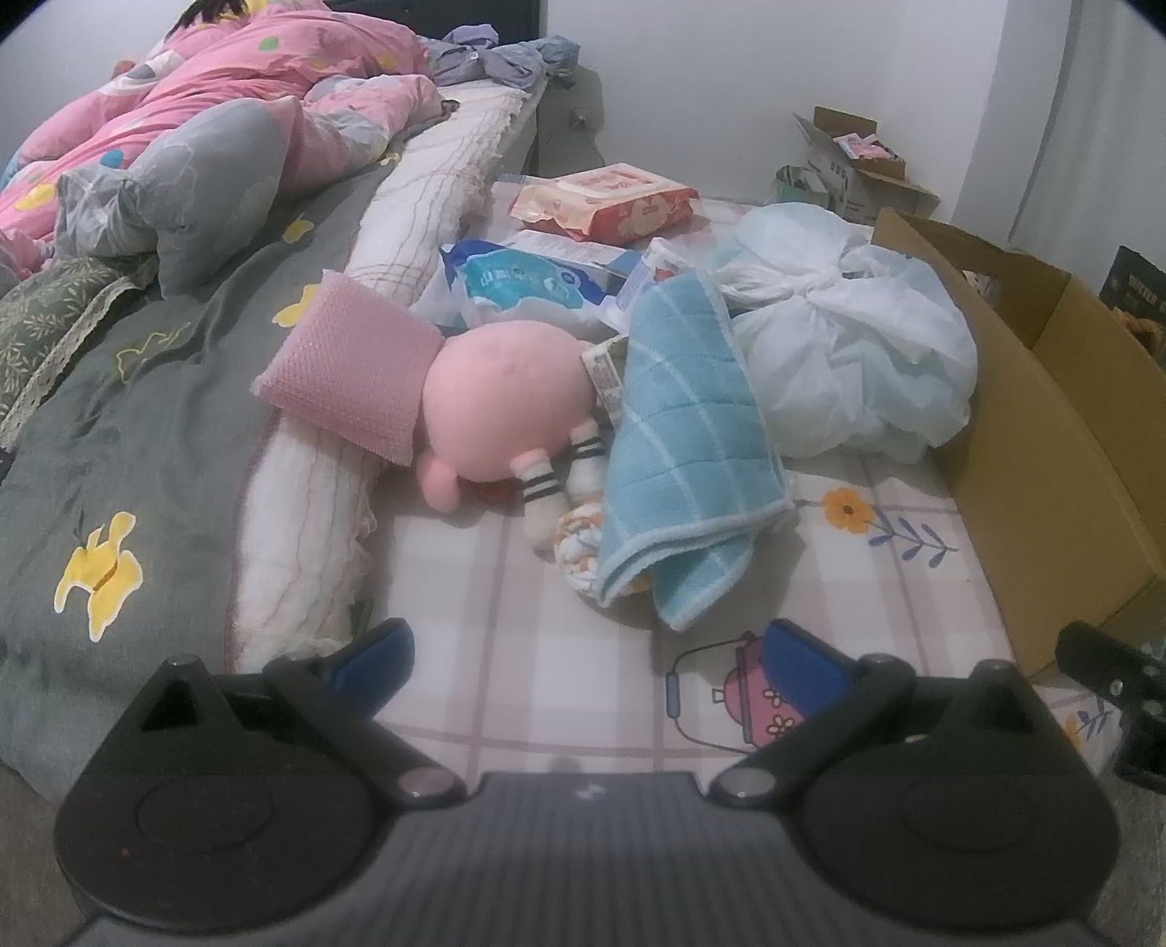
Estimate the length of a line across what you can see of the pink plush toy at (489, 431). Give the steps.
Real size ≈ 9.6 cm
Edges: (422, 426), (601, 441)
Size in pixels = √((601 - 422)² + (441 - 426)²) = 180 px
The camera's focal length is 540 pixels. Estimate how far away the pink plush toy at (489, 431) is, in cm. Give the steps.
Distance = focal length × real size / size in pixels = 540 × 9.6 / 180 = 28.8 cm
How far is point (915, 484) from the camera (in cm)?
32.0
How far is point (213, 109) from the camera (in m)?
0.348
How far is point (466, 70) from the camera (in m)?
1.147
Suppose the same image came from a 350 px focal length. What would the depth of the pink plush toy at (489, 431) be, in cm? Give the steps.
Distance = focal length × real size / size in pixels = 350 × 9.6 / 180 = 18.7 cm
